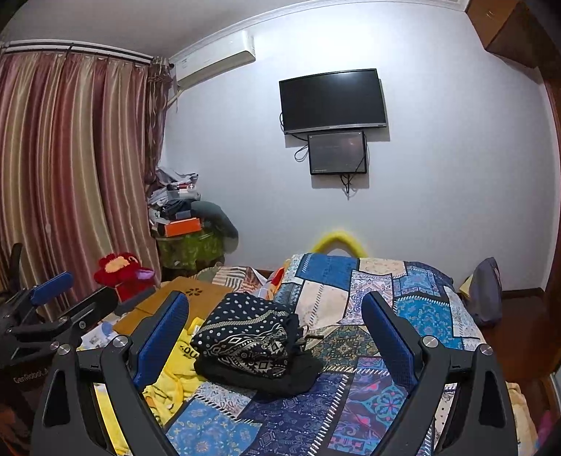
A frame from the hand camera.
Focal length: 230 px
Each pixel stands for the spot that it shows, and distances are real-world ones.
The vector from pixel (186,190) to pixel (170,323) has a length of 1.83 m.
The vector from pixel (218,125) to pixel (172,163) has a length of 0.68 m.
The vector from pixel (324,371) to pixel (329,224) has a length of 1.26 m.
